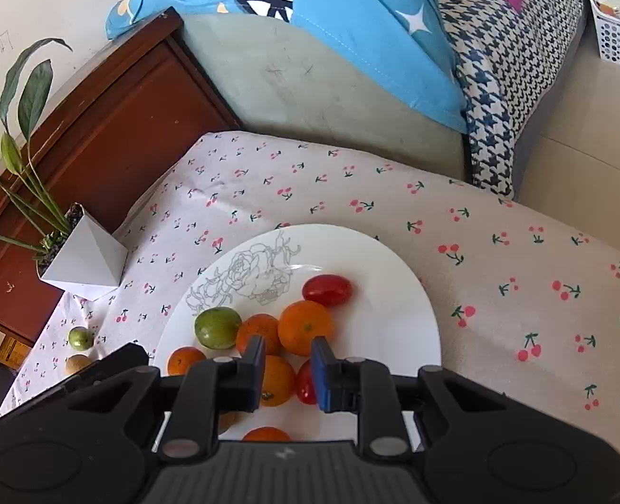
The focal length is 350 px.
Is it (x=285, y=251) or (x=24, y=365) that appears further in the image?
(x=24, y=365)

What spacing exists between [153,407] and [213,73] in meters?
0.445

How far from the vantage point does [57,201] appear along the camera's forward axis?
34.6 centimetres

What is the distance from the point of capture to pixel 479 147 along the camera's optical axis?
12.06 inches

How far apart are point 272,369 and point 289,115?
0.303 metres

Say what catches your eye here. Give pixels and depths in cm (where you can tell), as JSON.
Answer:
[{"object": "white plate", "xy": [384, 322], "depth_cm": 19.6}, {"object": "white pot", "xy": [85, 260], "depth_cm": 31.6}, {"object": "green fruit", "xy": [81, 338], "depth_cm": 30.4}, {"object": "red tomato", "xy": [304, 388]}, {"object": "brown fruit", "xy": [78, 363]}]

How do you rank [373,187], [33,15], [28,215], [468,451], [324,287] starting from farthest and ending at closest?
[33,15] > [28,215] > [373,187] > [324,287] > [468,451]

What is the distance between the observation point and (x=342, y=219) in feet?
0.850

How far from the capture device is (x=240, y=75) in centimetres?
37.7

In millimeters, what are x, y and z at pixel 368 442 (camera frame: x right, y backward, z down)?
(11, -58, 35)

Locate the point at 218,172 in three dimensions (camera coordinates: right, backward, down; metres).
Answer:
(-0.101, -0.380, -0.089)

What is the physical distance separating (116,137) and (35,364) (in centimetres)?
32.0

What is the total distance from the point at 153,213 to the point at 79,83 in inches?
7.31

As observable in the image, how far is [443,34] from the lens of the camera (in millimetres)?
222

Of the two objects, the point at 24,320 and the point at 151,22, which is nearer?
the point at 151,22

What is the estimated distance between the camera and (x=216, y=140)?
1.401 feet

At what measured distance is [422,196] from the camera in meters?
0.239

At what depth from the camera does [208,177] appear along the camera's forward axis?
1.261 feet
